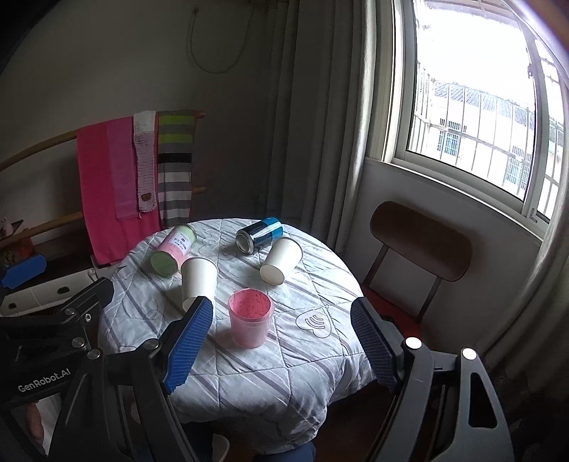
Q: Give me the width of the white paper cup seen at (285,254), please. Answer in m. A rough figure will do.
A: It's about 0.06 m across.
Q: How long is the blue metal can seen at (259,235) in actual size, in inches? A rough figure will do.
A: About 5 in.
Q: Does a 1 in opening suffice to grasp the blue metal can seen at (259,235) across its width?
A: nope
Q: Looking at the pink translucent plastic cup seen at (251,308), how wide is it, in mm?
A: Best guess: 56 mm.
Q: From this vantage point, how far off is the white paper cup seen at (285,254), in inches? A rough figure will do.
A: I'd estimate 17 in.
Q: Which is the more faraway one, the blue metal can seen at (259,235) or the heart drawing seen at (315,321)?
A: That's the blue metal can.
